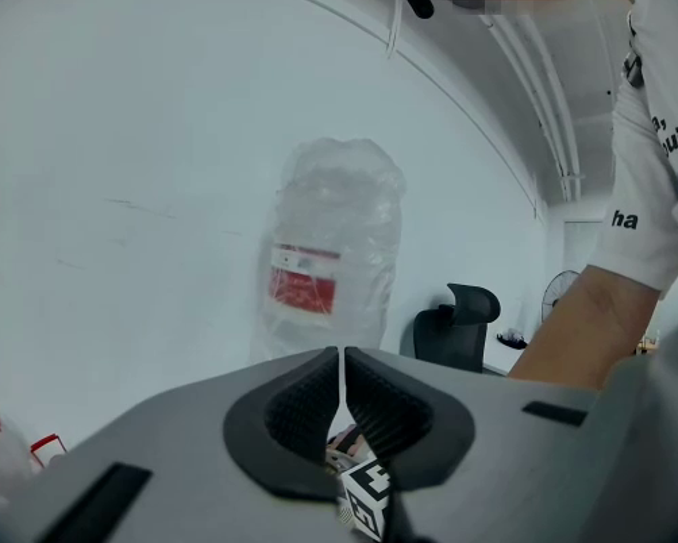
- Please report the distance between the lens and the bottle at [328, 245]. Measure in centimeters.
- From the lens, the bottle at [328, 245] is about 28.8 centimeters away.
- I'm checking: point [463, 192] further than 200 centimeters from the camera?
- No
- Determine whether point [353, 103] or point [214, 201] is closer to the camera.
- Depth-wise, of point [353, 103] and point [214, 201], the nearer is point [214, 201].
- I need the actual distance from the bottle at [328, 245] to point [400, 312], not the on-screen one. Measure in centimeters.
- The straight-line distance between the bottle at [328, 245] and point [400, 312] is 51.5 centimeters.
